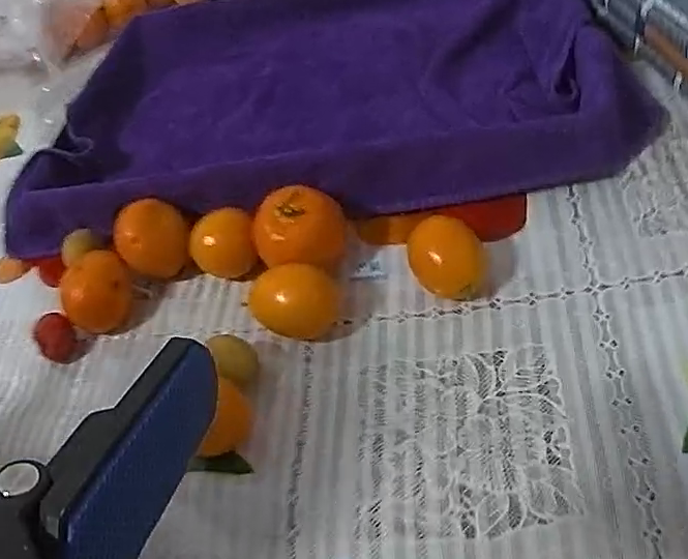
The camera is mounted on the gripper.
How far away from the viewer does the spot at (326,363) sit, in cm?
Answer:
Somewhere near 26.7 cm.
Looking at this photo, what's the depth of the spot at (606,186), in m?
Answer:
Around 0.280 m.
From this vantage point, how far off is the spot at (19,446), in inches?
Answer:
Roughly 11.0 in from the viewpoint.
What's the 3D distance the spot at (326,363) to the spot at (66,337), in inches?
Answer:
It's about 5.4 in.
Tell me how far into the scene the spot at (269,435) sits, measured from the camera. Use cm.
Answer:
Looks like 25.1 cm.
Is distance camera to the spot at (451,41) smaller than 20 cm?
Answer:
No
